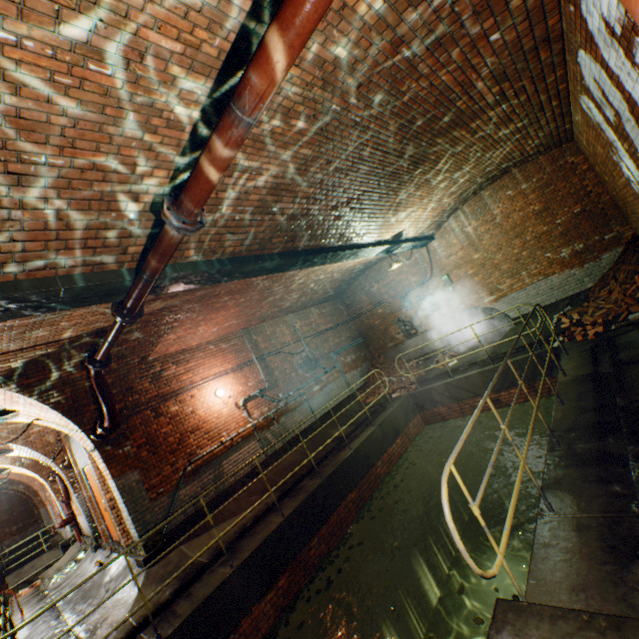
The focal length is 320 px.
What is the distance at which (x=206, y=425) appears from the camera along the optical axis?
8.39 m

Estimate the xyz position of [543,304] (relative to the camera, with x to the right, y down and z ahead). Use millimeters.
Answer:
(6911, -477, 9852)

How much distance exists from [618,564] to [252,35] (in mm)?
4856

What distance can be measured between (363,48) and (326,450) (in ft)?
28.1

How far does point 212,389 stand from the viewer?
8906mm

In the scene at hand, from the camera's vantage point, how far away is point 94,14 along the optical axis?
70.9 inches

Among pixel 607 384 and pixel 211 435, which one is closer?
pixel 607 384

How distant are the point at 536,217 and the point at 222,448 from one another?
1110 cm

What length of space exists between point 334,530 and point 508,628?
557cm

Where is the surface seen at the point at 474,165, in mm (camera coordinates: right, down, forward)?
(3626, -3602, 7461)

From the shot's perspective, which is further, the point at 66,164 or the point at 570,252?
the point at 570,252

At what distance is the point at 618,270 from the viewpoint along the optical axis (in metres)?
8.16

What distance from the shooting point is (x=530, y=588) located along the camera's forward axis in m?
2.64

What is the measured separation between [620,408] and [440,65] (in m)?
4.73

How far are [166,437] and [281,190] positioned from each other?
651 cm

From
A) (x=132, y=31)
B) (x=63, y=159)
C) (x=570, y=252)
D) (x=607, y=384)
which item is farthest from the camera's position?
(x=570, y=252)

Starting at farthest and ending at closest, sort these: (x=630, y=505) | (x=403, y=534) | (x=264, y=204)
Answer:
(x=403, y=534)
(x=264, y=204)
(x=630, y=505)

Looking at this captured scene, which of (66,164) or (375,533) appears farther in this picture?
(375,533)

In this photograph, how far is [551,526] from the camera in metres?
3.10

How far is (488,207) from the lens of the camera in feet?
33.3

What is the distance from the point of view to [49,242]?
290cm

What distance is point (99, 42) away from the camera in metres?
1.93

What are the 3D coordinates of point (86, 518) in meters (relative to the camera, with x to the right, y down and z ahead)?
(-7.27, 6.21, 9.96)
